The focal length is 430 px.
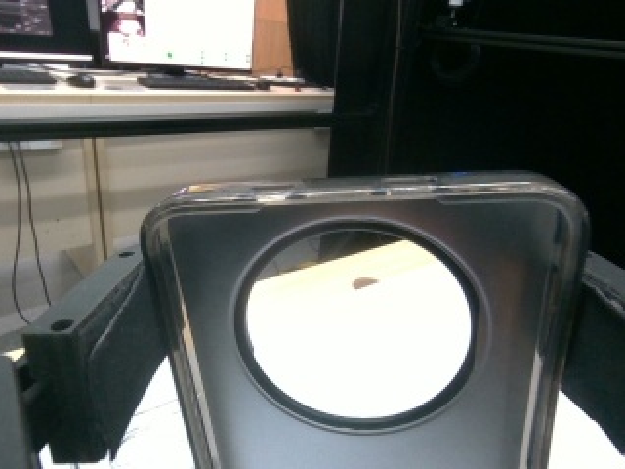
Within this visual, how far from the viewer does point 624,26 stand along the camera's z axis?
43.36 inches

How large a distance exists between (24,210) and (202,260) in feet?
4.757

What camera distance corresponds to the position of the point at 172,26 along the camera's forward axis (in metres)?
1.655

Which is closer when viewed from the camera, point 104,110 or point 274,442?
point 274,442

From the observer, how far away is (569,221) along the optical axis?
0.071 metres

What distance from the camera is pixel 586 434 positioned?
378mm

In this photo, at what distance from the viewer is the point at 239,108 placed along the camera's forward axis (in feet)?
5.246

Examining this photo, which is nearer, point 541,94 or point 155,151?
point 541,94

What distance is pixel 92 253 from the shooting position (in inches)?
58.95

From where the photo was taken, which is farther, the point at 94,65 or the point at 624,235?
the point at 94,65

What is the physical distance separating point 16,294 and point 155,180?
0.690 metres

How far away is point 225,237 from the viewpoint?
78 mm

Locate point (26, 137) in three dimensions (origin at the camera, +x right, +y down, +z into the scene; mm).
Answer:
(-596, -202, 868)

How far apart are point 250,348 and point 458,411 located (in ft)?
0.139

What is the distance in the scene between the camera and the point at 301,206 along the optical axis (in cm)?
7.7

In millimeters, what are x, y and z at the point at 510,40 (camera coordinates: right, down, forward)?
(602, -590, 1285)

